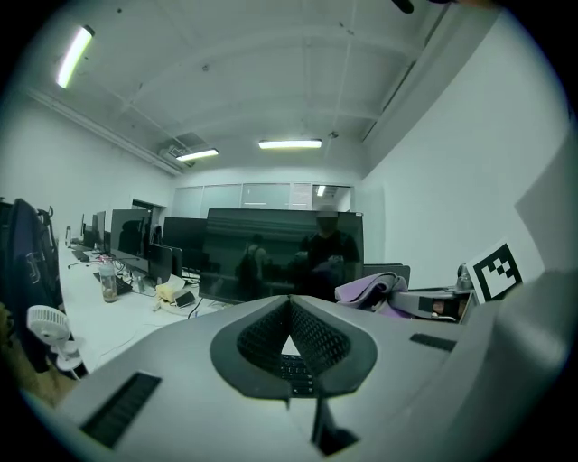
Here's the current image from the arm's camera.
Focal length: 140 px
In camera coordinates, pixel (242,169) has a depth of three hundred fifty-one centimetres.
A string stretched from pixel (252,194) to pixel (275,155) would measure one hundred twenty-four centimetres.
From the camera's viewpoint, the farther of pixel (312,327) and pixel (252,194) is pixel (252,194).
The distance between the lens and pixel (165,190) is three hundred fifty centimetres.
